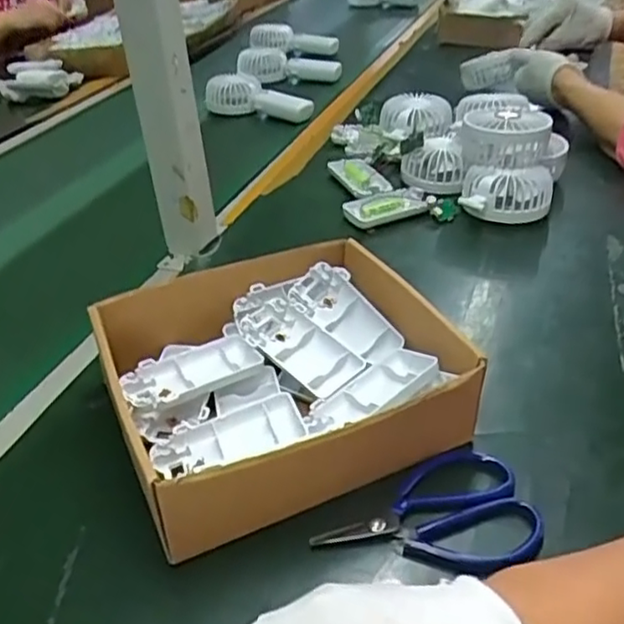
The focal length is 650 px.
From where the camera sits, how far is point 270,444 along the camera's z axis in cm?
40.1

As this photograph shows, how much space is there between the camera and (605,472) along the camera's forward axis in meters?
0.411

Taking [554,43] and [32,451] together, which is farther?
[554,43]

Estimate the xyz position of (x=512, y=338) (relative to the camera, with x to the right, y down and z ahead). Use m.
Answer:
(0.157, 0.021, 0.518)

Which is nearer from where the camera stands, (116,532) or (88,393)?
(116,532)

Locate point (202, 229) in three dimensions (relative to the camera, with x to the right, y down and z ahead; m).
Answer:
(-0.102, -0.076, 0.604)

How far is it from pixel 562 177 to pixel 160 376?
501 mm

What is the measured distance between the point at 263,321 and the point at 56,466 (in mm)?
175

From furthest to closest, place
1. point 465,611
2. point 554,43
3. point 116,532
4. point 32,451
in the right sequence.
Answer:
point 554,43
point 32,451
point 116,532
point 465,611

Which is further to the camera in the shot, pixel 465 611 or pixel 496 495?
pixel 496 495

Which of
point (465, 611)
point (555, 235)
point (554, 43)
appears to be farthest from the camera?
point (554, 43)

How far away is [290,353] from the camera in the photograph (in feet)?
1.530

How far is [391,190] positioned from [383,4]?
0.926 m

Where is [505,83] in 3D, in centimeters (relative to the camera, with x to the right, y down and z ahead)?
(27.1, -32.1, 92.1)

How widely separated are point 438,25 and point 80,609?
3.606 ft

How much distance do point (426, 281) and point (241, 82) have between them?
0.503 metres

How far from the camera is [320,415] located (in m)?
0.422

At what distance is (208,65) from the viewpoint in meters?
1.044

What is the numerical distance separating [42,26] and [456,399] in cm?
123.5

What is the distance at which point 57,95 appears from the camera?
1.062m

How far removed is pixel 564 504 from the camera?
0.390 meters

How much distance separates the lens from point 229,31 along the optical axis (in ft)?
4.133

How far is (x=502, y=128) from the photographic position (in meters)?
0.648
